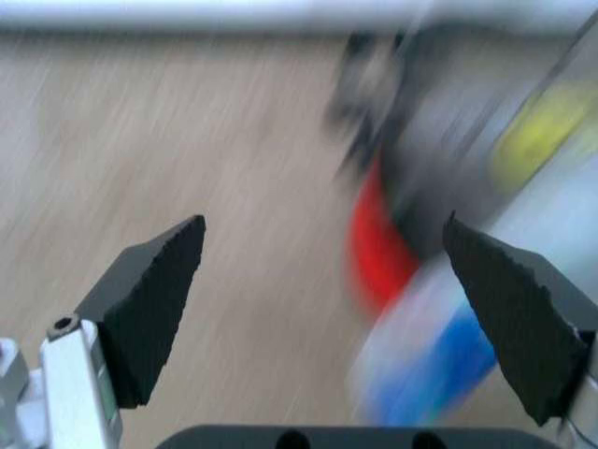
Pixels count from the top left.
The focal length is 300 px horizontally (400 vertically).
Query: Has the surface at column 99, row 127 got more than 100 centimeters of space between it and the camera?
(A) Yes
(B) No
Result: B
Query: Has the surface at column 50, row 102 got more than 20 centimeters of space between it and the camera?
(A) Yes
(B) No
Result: A
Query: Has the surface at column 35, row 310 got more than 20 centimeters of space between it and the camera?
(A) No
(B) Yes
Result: B
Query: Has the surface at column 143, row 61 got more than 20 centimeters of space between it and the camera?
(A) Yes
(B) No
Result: A
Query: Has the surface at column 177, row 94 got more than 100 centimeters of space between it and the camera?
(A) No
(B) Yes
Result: A
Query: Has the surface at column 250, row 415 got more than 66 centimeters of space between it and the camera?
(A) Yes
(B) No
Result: B
